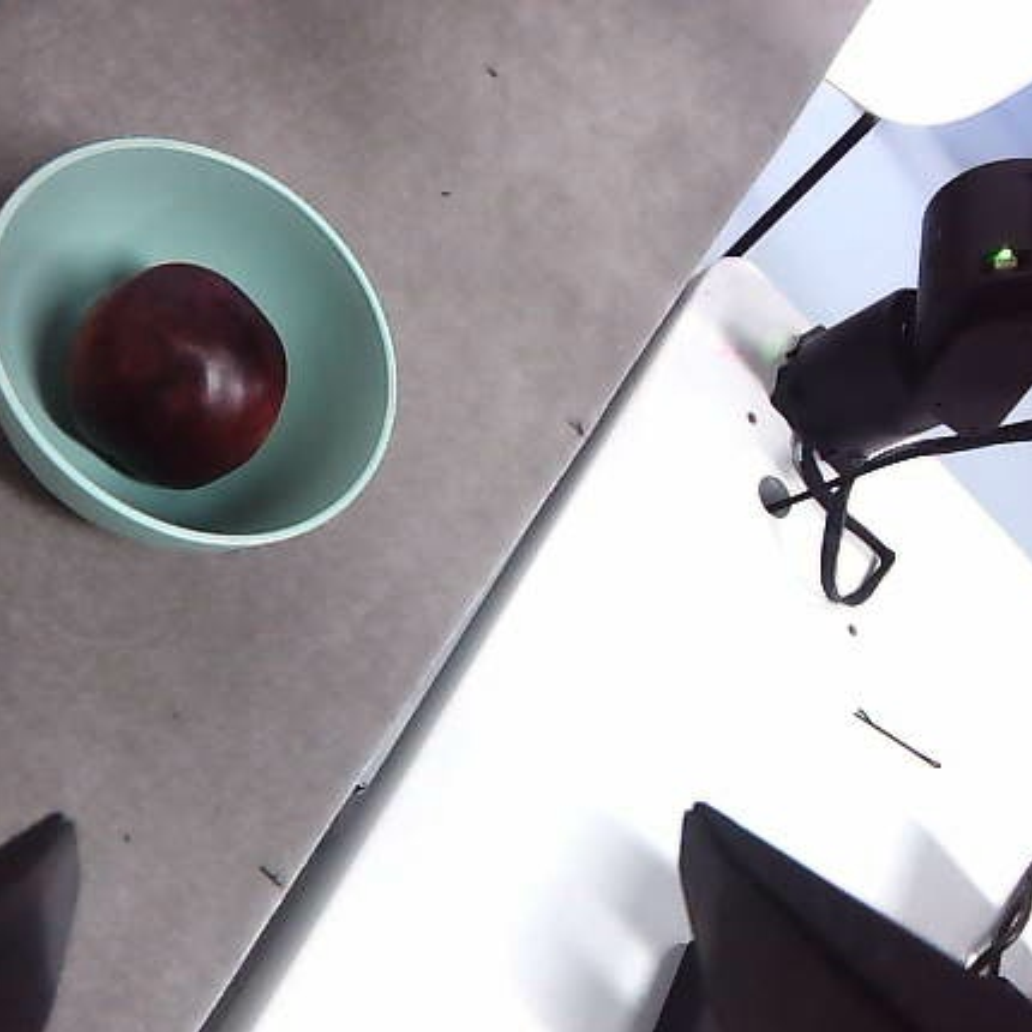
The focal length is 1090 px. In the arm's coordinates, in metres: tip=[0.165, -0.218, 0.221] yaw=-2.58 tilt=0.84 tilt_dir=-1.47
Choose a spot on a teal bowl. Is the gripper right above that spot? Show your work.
Teal bowl: at (111, 210)
Where the gripper would land: (50, 935)
Error right in the picture ≈ -0.012 m (as if seen from straight overhead; perspective puts the point's pixel right of the landing spot)
Error up in the picture ≈ 0.201 m
Picture right, in the arm's axes = (cos(yaw), sin(yaw)) = (cos(-2.58), sin(-2.58)) = (-0.846, -0.533)
Picture up, in the arm's axes = (-sin(yaw), cos(yaw)) = (0.533, -0.846)
Move = error right × picture right + error up × picture up = -0.012 × (-0.846, -0.533) + 0.201 × (0.533, -0.846) = (0.117, -0.164) m
Target = tip + move = (0.165, -0.218) + (0.117, -0.164) = (0.282, -0.382) m
Distance to move = √(0.117² + (-0.164)²) = 0.201 m
Lined up (within 0.02 m)? 0.201 ≥ 0.02, so no
